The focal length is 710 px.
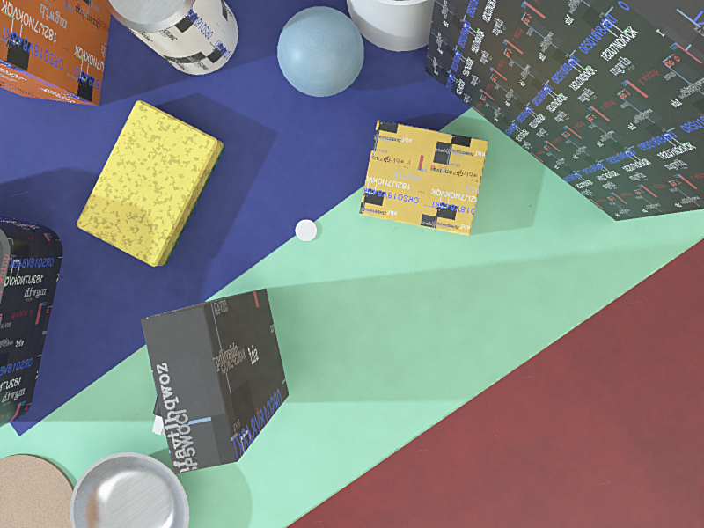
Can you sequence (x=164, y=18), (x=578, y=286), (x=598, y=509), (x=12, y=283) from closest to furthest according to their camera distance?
(x=164, y=18)
(x=12, y=283)
(x=578, y=286)
(x=598, y=509)

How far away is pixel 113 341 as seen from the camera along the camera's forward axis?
59.5cm

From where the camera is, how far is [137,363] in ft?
1.951

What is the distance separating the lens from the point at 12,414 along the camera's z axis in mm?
575

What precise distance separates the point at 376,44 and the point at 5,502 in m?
0.494

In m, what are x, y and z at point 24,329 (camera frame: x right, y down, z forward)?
(-0.260, 0.052, 0.560)

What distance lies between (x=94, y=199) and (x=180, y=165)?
75mm

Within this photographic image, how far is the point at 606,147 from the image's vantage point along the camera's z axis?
1.394 ft

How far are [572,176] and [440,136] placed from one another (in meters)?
0.105

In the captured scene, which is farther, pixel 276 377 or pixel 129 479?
pixel 129 479

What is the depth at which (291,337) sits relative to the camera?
58.5 cm

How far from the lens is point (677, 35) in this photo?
0.871 ft

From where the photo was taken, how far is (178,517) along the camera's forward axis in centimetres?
58.4

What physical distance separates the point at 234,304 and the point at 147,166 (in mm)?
163

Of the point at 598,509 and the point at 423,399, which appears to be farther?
the point at 598,509

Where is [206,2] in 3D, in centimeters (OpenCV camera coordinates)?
(-10.0, -18.0, 48.6)

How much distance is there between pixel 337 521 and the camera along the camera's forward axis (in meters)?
1.257

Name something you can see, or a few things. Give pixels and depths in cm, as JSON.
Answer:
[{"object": "sponge", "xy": [150, 185], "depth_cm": 56.3}, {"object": "bowl", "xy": [128, 495], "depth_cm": 59.3}, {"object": "box", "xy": [423, 178], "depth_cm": 54.9}, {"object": "coin", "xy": [306, 230], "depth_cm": 58.0}]
